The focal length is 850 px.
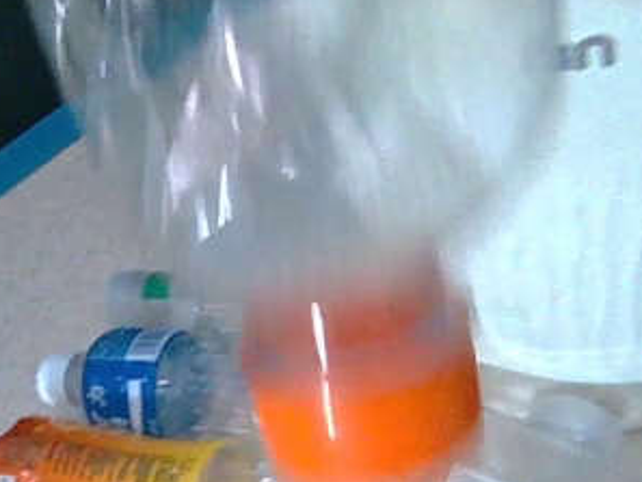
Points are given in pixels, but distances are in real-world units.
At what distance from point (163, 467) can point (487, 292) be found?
0.167 metres

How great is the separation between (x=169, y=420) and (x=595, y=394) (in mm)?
207

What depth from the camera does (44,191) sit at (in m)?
0.664

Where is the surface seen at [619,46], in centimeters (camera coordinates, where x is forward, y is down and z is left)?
(24.5, -5.2, -8.0)

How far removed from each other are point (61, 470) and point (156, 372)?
0.224 ft

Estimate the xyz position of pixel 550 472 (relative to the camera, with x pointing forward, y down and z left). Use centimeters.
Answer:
(35.9, 9.7, -9.5)

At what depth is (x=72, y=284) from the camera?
579 millimetres

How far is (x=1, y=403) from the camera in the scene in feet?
1.698

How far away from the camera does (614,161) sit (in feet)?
0.918

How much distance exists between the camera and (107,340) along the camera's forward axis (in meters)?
0.449

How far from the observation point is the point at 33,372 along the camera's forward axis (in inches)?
20.84

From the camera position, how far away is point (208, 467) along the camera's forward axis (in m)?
0.382

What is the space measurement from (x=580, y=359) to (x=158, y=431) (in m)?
0.208

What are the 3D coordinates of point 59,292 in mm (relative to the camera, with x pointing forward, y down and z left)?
(577, 36, 183)

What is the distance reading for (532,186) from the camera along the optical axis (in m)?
0.296

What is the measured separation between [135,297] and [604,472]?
269 millimetres

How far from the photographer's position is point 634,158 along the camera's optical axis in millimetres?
279
